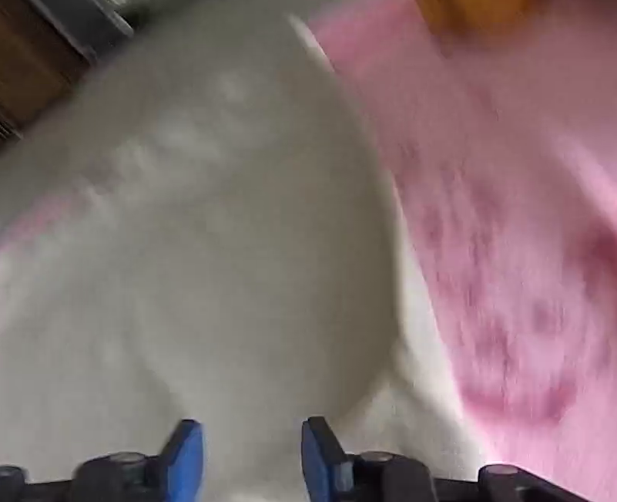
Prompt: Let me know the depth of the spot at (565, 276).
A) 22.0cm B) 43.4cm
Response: A

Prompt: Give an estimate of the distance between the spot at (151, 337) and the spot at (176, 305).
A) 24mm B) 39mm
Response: A

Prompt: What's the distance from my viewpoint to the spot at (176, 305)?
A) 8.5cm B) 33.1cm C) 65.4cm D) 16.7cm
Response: B

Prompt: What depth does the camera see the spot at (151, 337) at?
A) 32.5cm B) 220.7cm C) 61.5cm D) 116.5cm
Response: A

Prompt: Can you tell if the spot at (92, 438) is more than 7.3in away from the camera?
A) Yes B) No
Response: A

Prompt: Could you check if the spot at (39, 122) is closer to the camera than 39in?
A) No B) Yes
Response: A

